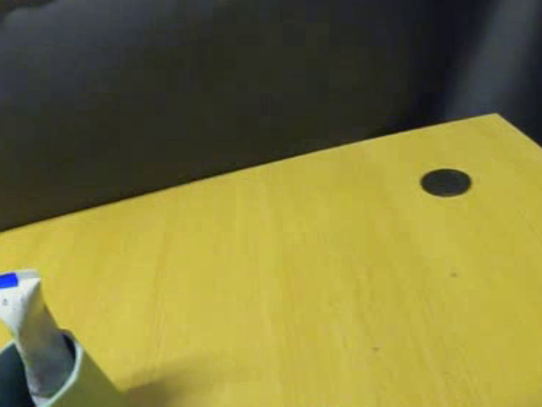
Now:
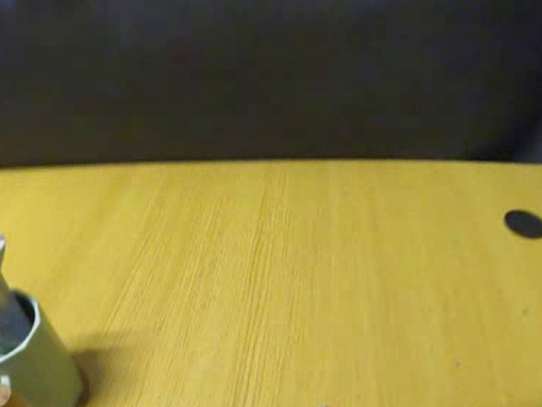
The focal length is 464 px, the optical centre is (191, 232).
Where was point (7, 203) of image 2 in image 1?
out of view
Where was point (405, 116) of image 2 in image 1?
[297, 106]
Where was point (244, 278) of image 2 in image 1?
[147, 305]
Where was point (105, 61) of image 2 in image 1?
out of view
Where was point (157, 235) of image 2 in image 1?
[68, 279]
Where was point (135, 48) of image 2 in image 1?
[16, 104]
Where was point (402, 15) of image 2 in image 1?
[257, 4]
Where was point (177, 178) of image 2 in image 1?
[89, 222]
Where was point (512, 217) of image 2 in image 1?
[430, 179]
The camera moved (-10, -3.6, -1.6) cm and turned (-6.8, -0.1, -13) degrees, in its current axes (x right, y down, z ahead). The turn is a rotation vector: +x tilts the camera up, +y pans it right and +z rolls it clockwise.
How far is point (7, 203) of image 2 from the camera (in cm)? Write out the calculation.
Same point in image 1: out of view, so can't triangulate
Estimated depth ≈ 63.9 cm
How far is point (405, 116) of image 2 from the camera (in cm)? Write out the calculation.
Same point in image 1: (297, 106)
Lens distortion: too large to triangulate
Estimated depth ≈ 54.1 cm
